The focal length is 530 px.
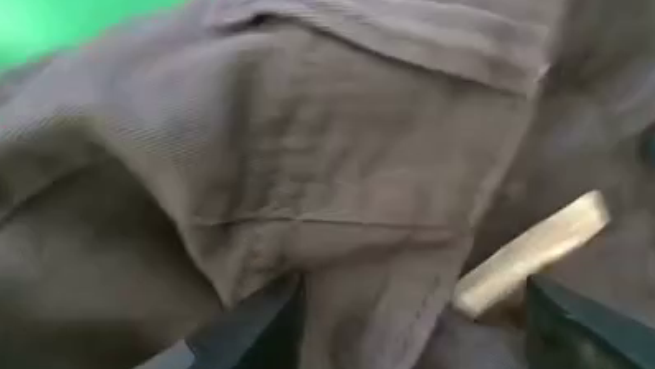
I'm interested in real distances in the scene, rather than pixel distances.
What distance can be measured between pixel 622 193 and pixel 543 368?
0.090m

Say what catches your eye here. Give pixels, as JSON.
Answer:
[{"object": "cloth ridge", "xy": [376, 335]}, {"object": "tan tag", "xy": [530, 254]}]

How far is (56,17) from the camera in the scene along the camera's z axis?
0.314 meters

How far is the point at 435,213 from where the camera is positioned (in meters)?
0.107

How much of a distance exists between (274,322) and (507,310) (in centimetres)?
8.3

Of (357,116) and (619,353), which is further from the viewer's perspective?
(357,116)

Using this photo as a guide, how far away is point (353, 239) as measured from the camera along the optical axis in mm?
107

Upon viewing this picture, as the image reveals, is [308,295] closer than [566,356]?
No

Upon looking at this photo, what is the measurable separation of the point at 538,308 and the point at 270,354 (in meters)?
0.046

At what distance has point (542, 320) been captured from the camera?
0.291 feet

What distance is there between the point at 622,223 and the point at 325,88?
0.106 meters

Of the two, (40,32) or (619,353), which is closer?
(619,353)

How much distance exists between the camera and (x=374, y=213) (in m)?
0.107

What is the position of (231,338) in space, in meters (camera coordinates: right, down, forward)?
(-0.013, 0.022, 0.074)

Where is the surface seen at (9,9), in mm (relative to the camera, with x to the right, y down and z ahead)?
(-196, -108, 337)

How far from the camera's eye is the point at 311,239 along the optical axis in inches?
4.18

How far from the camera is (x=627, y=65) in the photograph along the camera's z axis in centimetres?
15.7

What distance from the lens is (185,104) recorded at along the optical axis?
100mm
